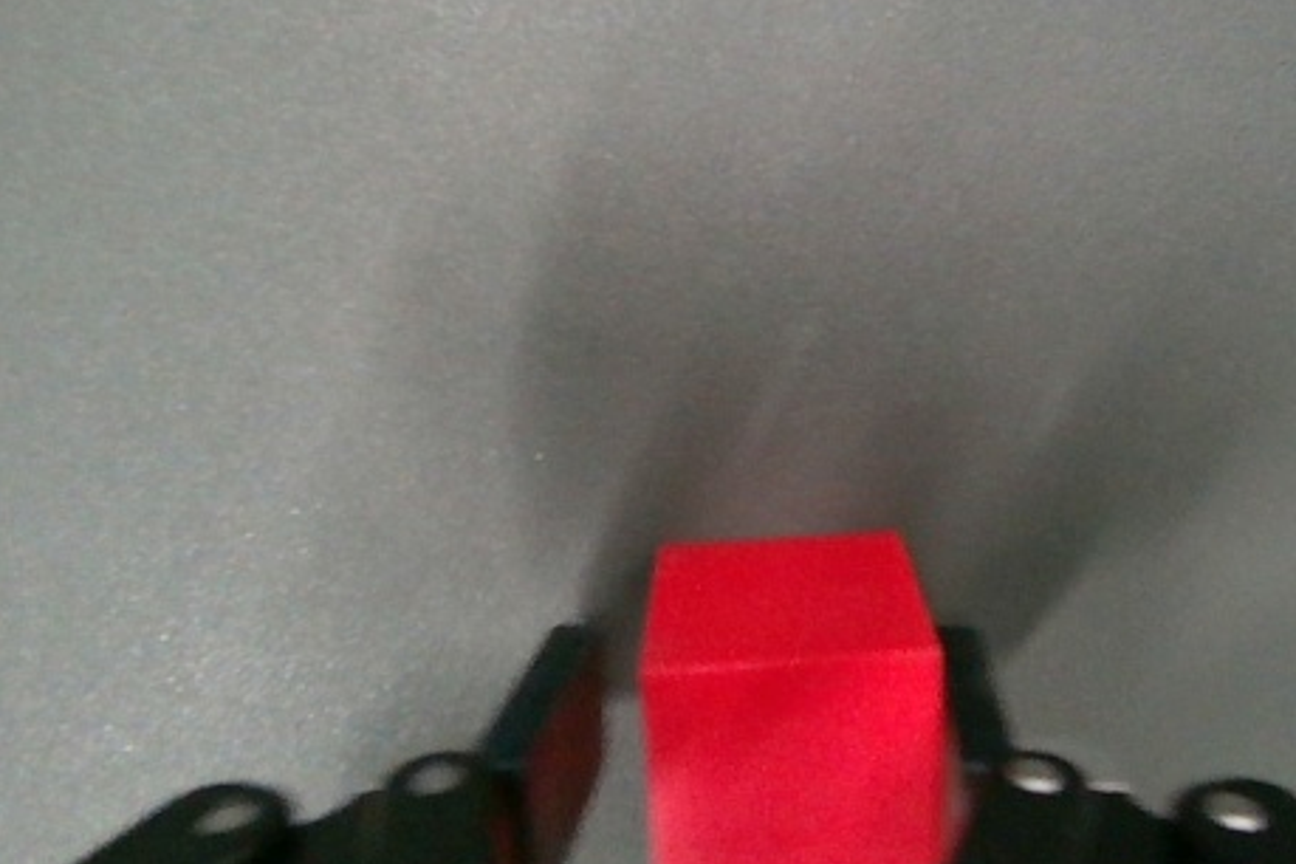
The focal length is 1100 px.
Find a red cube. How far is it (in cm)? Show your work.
Location: (792, 718)
Opposite edges: (644, 738), (946, 719)
Span in pixels = √((946 - 644)² + (738 - 719)²) = 303 px
True span ≈ 3.5 cm
Distance from the camera = focal length · true span / span in pixels = 1100 · 3.5 / 303 = 12.7 cm
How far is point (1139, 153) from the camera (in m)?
0.147
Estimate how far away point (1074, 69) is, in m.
0.145
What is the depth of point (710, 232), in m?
0.145
